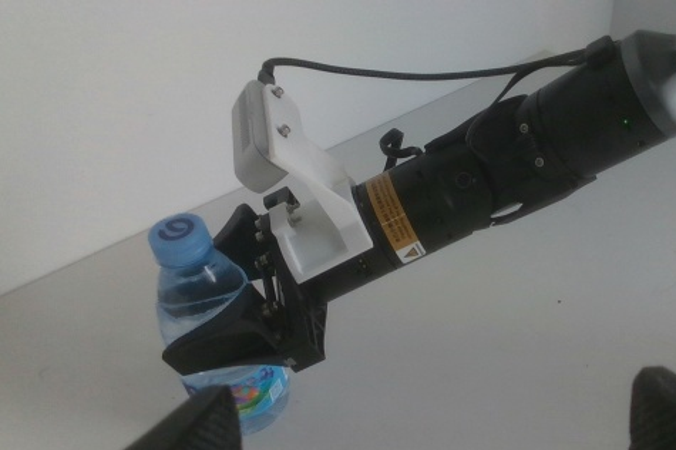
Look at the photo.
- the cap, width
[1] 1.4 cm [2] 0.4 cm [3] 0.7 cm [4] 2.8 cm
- 4
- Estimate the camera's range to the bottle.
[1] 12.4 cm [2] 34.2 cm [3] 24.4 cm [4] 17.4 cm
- 2
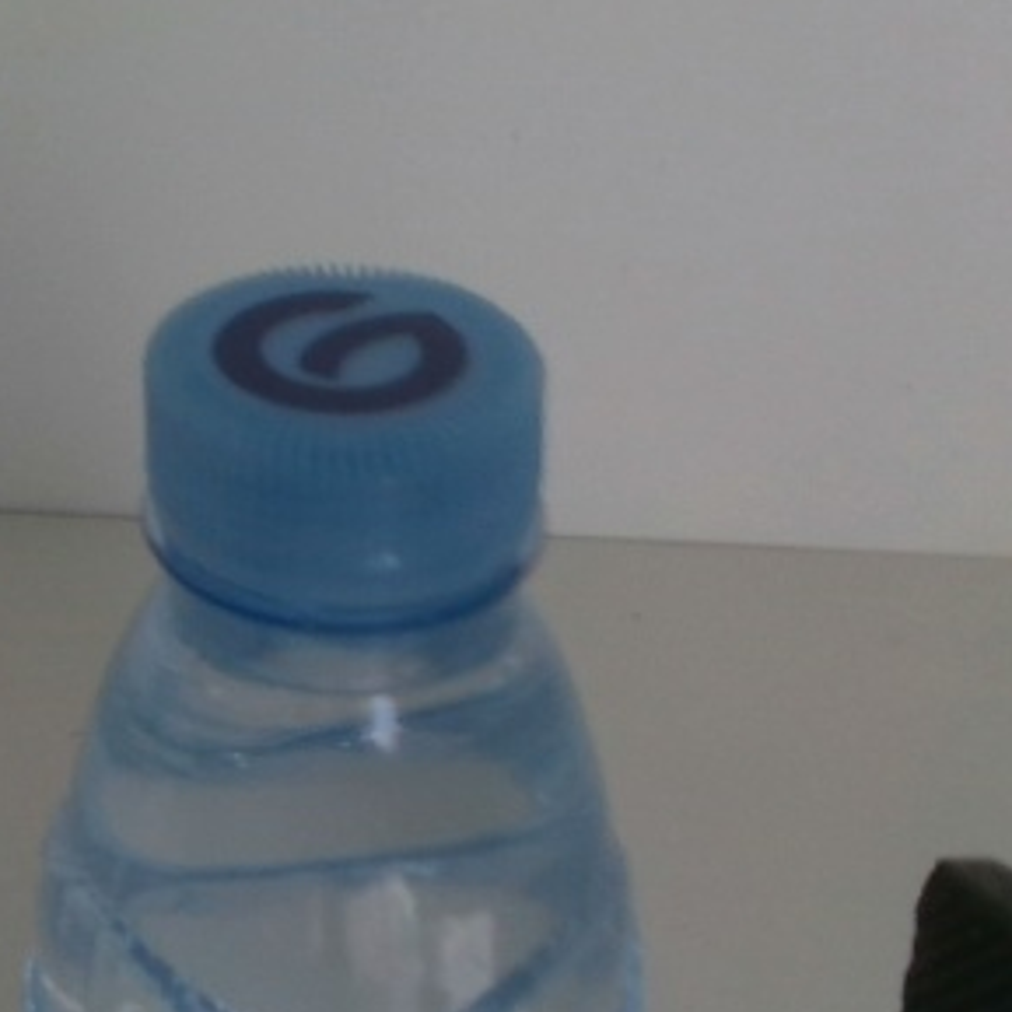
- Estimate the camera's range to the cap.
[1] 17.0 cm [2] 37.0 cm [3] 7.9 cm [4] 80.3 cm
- 2
